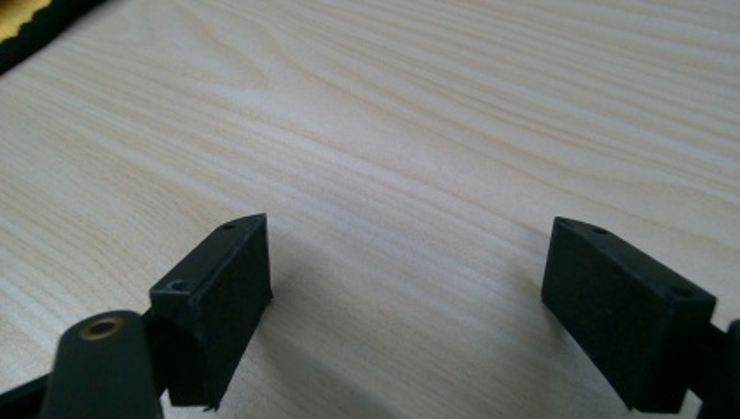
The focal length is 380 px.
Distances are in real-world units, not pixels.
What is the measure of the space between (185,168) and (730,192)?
0.576 ft

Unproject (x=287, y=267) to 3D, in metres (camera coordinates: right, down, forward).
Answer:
(-0.023, 0.017, 0.108)

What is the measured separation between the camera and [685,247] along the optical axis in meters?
0.11

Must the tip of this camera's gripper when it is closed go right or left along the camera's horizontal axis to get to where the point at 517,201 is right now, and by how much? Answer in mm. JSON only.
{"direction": "right", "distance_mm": 38}

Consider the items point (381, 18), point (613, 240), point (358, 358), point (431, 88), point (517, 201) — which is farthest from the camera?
point (381, 18)

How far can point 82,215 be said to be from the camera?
0.382ft

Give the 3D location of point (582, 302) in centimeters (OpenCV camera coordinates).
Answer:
(4.3, 1.9, 7.7)

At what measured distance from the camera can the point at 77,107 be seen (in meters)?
0.14

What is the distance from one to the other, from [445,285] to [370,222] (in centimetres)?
2.9

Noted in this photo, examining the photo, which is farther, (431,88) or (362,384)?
(431,88)

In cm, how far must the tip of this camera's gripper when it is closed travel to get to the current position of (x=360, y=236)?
1.2

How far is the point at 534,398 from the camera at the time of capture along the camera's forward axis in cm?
9.2

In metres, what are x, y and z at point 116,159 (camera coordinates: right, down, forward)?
(-0.085, -0.017, 0.127)

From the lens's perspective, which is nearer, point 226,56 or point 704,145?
point 704,145

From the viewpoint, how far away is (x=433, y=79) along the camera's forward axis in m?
0.15

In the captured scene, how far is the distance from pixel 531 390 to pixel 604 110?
103 millimetres

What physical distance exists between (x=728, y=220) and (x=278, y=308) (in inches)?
5.38

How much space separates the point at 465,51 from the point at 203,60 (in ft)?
0.35

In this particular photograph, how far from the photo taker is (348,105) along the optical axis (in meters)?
0.14

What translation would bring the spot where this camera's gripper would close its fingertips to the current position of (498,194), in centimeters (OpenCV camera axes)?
(3.2, -1.1, 0.8)

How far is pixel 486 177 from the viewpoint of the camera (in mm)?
124

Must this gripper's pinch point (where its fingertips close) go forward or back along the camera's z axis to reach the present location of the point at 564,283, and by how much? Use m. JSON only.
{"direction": "back", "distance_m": 0.030}

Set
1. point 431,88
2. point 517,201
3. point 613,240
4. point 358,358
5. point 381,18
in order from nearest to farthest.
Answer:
point 613,240 < point 358,358 < point 517,201 < point 431,88 < point 381,18

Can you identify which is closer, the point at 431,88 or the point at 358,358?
the point at 358,358

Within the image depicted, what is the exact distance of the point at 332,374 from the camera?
0.310ft

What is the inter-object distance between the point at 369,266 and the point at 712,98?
143 mm

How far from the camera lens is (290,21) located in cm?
16.3
